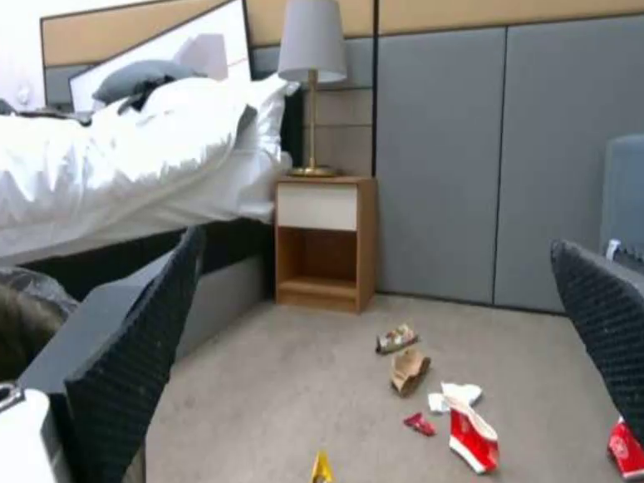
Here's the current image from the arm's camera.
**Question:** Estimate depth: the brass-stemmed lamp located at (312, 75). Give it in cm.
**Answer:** 170.5 cm.

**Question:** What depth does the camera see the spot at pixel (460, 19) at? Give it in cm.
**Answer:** 165.4 cm.

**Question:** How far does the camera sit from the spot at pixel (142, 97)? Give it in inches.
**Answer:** 59.1 in.

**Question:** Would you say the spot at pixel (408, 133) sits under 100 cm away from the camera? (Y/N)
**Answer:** N.

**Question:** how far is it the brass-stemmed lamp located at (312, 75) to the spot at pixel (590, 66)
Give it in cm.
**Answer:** 109.2 cm.

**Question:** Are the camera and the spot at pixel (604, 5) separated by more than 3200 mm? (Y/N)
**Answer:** N.

